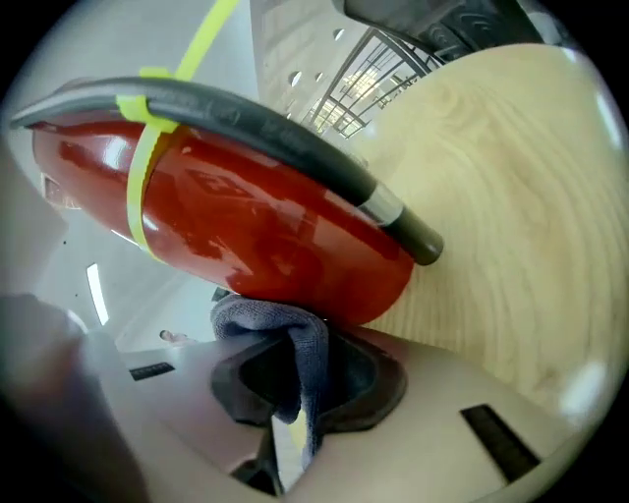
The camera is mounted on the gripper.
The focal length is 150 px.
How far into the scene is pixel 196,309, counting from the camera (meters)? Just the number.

3.41

